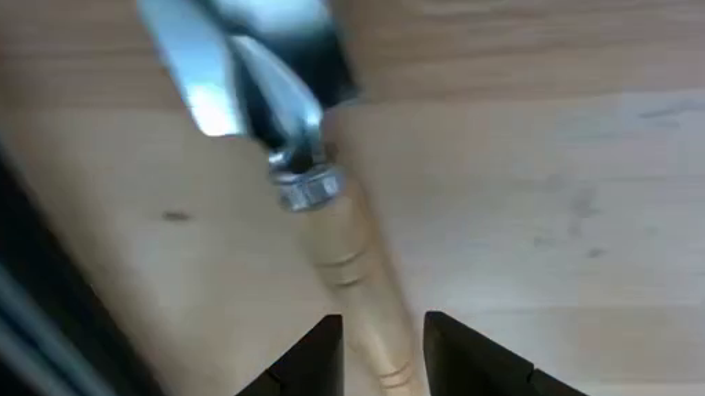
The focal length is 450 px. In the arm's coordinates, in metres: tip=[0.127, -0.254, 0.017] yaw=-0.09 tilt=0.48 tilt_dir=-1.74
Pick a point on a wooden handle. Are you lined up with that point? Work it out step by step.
Wooden handle: at (363, 295)
Spot straight below the gripper: (379, 276)
Gap right in the picture ≈ -0.005 m
Gap up in the picture ≈ -0.005 m
Picture right, in the arm's axes = (cos(yaw), sin(yaw)) = (cos(-0.09), sin(-0.09)) = (0.996, -0.090)
Picture up, in the arm's axes = (-sin(yaw), cos(yaw)) = (0.090, 0.996)
Move = gap right * picture right + gap up * picture up = -0.005 * (0.996, -0.090) + (-0.005) * (0.090, 0.996) = (-0.005, -0.005) m
Goal = tip + move = (0.127, -0.254) + (-0.005, -0.005) = (0.122, -0.259) m
Distance to move = sqrt((-0.005)^2 + (-0.005)^2) = 0.007 m
Lined up (within 0.02 m)? 0.007 < 0.02, so yes
